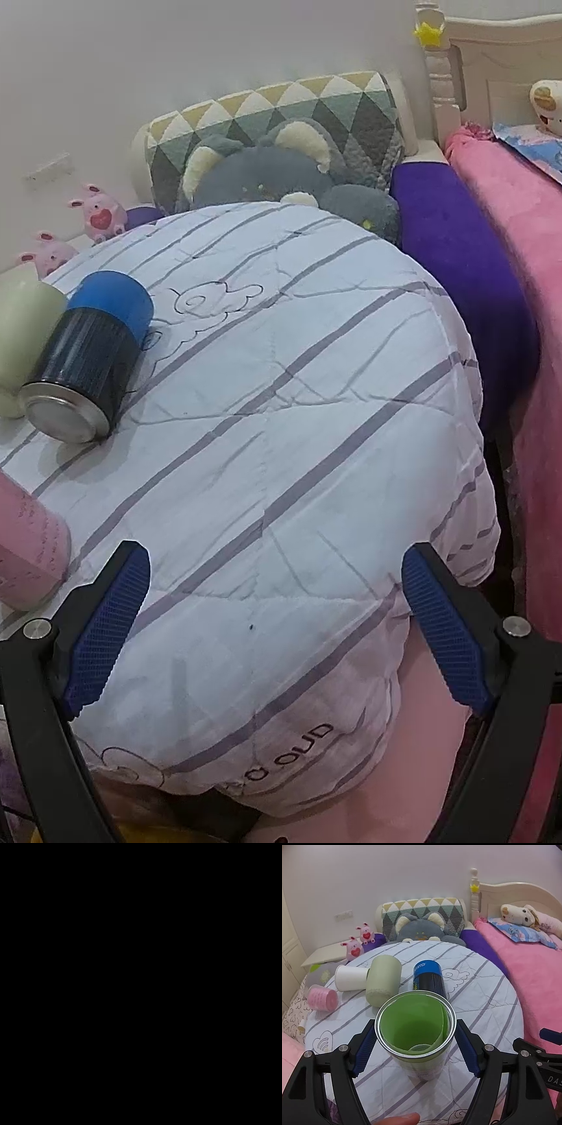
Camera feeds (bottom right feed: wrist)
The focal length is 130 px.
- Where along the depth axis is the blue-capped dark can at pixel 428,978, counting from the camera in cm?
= 24.3
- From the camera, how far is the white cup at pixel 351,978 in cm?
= 28.4
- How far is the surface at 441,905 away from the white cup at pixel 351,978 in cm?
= 92.1
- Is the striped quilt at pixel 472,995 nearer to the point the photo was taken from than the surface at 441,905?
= Yes.
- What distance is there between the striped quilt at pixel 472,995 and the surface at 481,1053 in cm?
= 21.9
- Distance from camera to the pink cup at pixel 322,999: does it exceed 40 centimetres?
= No.
